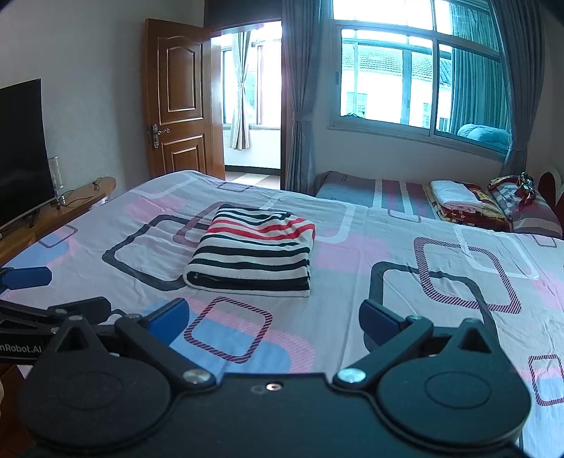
Check if point (270, 320) is closer to camera than point (407, 180).
a) Yes b) No
a
delta depth point (213, 143) vs point (237, 192)?
a) 422.0 centimetres b) 151.8 centimetres c) 253.1 centimetres
b
is the camera less than 100 centimetres away from point (308, 157)
a) Yes b) No
b
Checking: how far is point (317, 210) from point (213, 143)?
a) 370.0 centimetres b) 197.2 centimetres c) 105.1 centimetres
b
Distance of point (317, 210) from the lens?
a) 156.2 centimetres b) 71.9 centimetres c) 33.1 centimetres d) 338.9 centimetres
b
